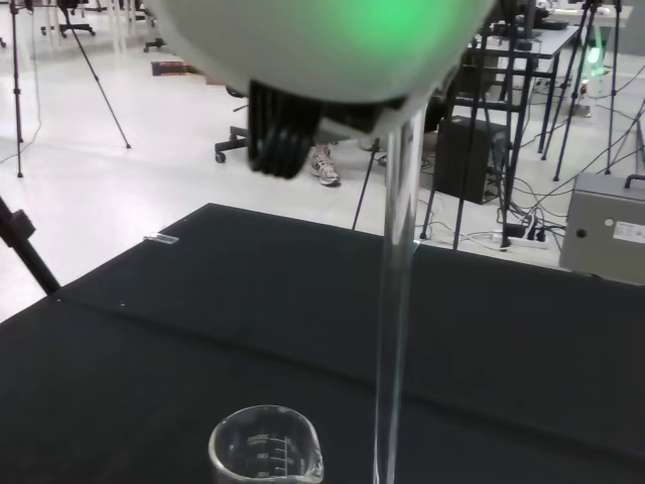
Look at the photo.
Pixel (335, 156) sits 3.69 metres from the camera.
Pixel (297, 187) and pixel (370, 326) differ in depth, and the closer of them is pixel (370, 326).
As far as I can tell, pixel (185, 78) is 5.59 metres from the camera.
